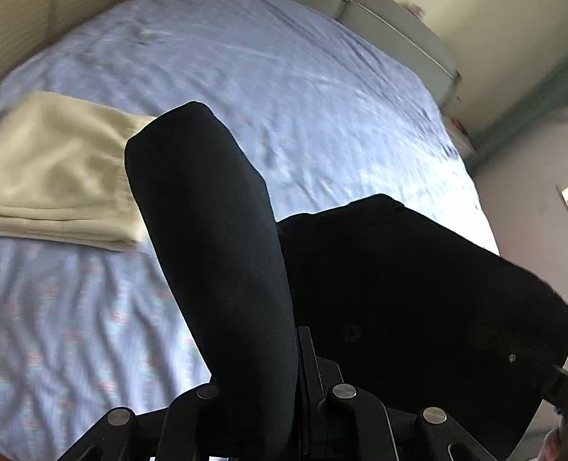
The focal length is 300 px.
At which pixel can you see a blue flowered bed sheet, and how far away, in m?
(270, 79), 0.725 m

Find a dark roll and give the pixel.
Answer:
(212, 233)

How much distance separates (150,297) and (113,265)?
0.067 metres

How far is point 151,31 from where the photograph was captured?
25.17 inches

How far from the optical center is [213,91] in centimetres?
58.5

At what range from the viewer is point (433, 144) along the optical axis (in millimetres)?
1154

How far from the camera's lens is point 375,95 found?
1064 mm

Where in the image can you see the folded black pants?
(399,281)

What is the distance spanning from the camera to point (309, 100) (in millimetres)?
757

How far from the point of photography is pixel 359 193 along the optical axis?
638mm

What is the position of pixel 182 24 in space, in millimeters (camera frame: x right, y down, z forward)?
(-308, -660, 725)

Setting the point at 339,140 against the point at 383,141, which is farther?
the point at 383,141

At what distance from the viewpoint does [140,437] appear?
2.22 inches

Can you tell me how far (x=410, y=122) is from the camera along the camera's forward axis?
1133mm

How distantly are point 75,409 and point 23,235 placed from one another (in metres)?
0.235

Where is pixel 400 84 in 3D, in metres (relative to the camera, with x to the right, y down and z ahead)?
(0.595, -0.757, 1.299)

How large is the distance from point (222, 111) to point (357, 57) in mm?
990

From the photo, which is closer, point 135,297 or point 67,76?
point 135,297

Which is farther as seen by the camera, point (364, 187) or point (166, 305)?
point (364, 187)

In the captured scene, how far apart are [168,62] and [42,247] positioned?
508 mm
